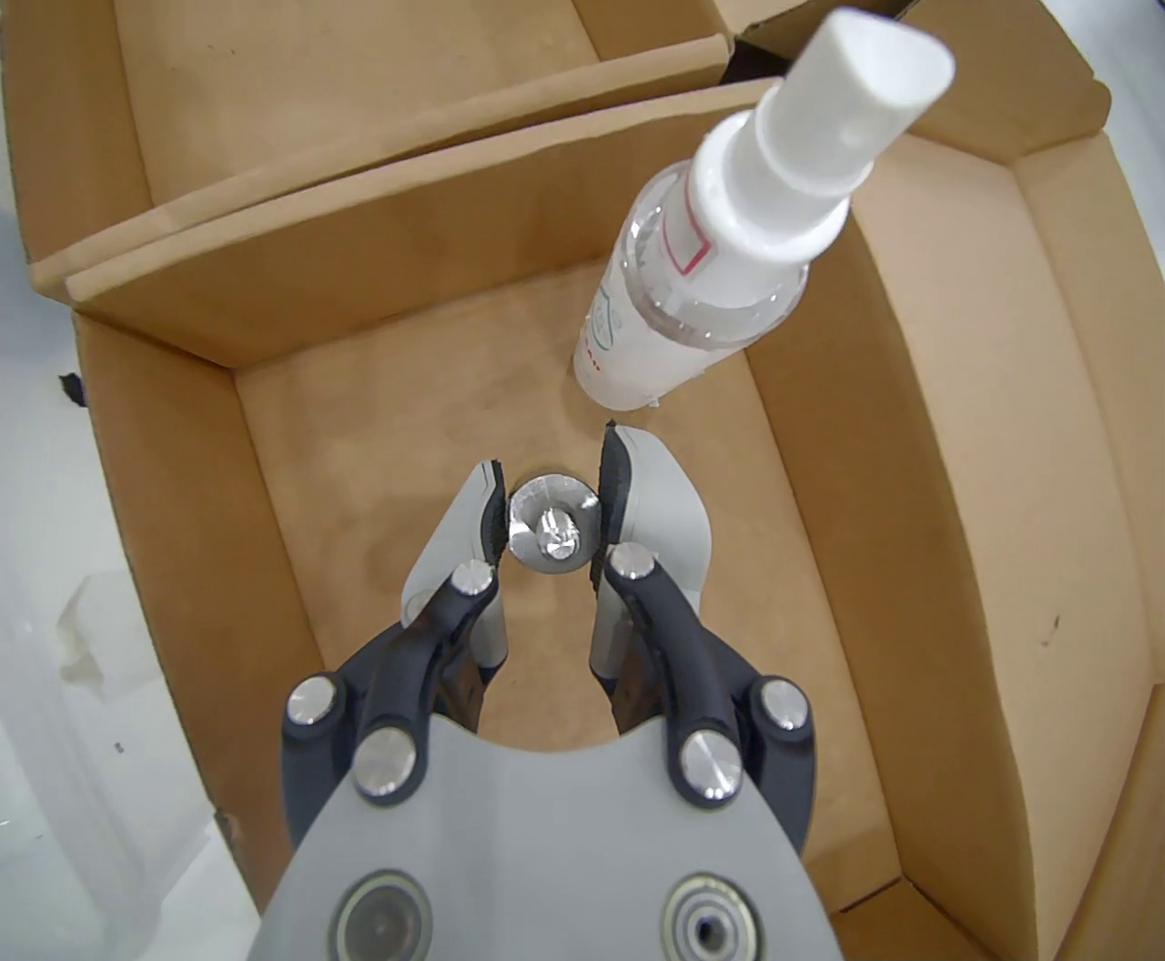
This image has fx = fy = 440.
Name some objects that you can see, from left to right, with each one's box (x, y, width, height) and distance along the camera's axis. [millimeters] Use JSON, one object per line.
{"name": "brown cardboard box", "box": [3, 0, 726, 298], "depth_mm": 166}
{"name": "brown cardboard box", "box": [63, 0, 1102, 957], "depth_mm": 125}
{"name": "white spray bottle", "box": [573, 8, 381, 402], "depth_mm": 69}

